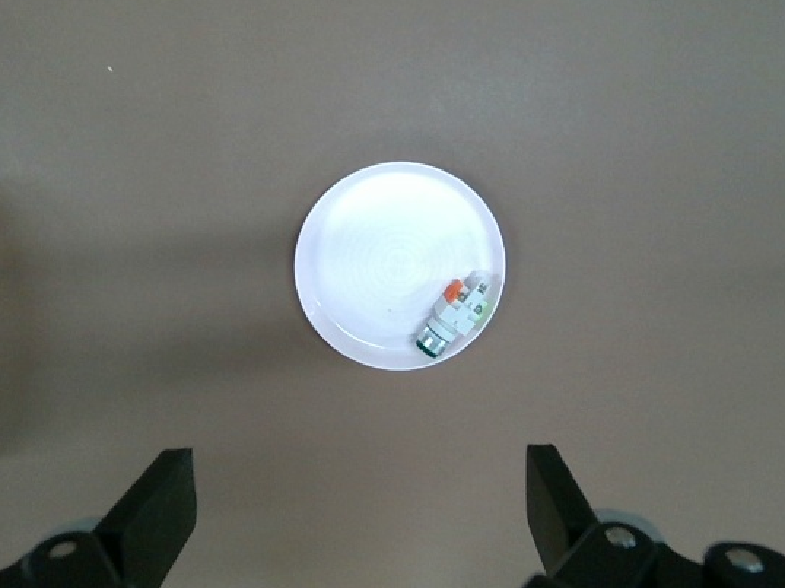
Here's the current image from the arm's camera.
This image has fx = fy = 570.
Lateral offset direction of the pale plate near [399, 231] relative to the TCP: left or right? right
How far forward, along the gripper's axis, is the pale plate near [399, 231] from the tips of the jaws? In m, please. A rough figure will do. 0.34 m
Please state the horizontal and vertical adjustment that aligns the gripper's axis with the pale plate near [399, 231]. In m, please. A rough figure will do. right 0.02 m, then up 0.04 m
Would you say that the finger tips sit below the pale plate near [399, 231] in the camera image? yes
